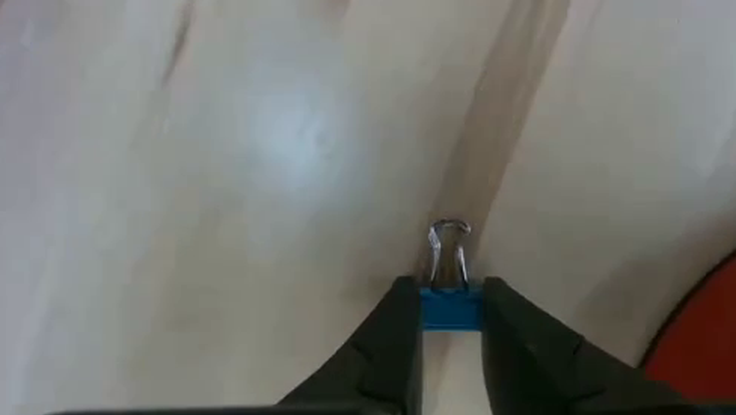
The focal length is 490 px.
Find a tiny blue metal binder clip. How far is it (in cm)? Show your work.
Location: (451, 302)
Endpoints: (450, 219), (450, 329)
Apparent span = 329 - 219 = 110 px
Physical span ≈ 2.4 cm
Depth = focal length · physical span / apparent span = 490 · 2.4 / 110 = 10.7 cm
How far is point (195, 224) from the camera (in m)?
0.109
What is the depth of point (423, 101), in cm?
10.7
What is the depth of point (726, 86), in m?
0.109
